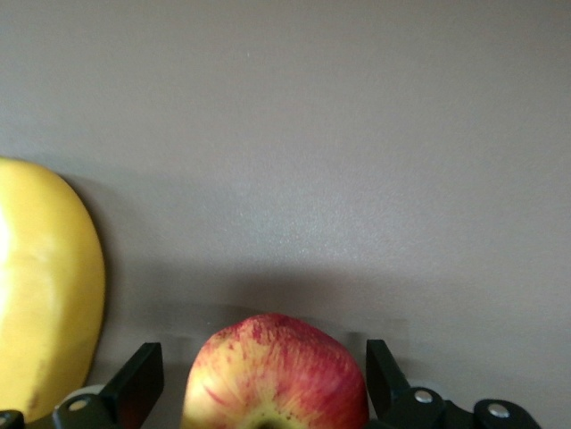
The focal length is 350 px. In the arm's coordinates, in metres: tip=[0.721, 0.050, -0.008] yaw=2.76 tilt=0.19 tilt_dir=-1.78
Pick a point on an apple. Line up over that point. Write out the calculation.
Apple: pixel (277, 380)
Where the gripper would land: (266, 349)
Error right in the image ≈ 0.009 m
Error up in the image ≈ 0.005 m, after correcting for the viewing angle (in raw pixels, the point is below the landing spot)
Image right, in the arm's axes = (cos(yaw), sin(yaw)) = (cos(2.76), sin(2.76)) = (-0.928, 0.372)
Image up, in the arm's axes = (-sin(yaw), cos(yaw)) = (-0.372, -0.928)
Move = error right * image right + error up * image up = 0.009 * (-0.928, 0.372) + 0.005 * (-0.372, -0.928) = (-0.010, -0.001) m
Target = tip + move = (0.721, 0.050) + (-0.010, -0.001) = (0.711, 0.049) m
Length of the move = sqrt((-0.010)^2 + (-0.001)^2) = 0.010 m
Already lined up (within 0.02 m)? 0.010 < 0.02, so yes
